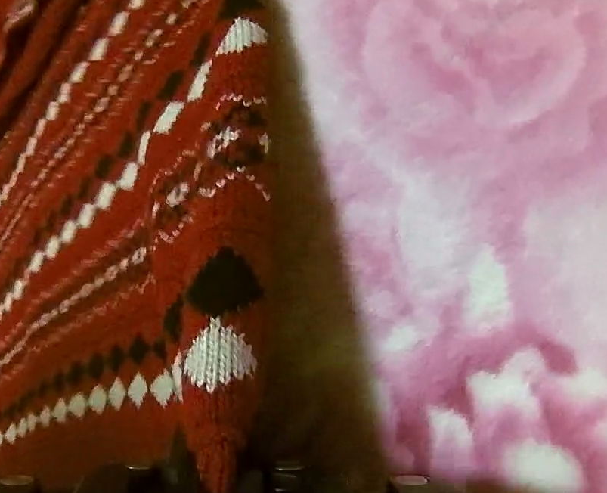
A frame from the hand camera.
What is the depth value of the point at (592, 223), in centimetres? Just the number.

11.7

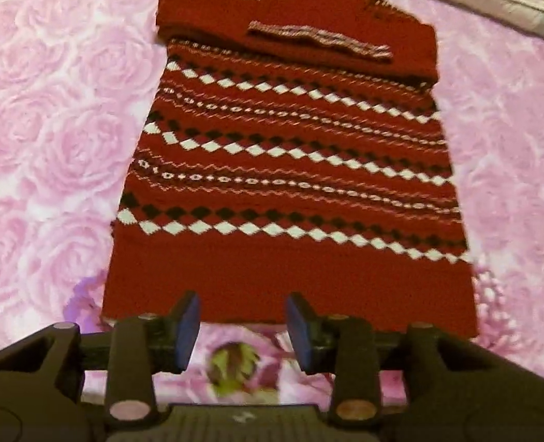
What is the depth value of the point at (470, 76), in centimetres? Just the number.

59.7

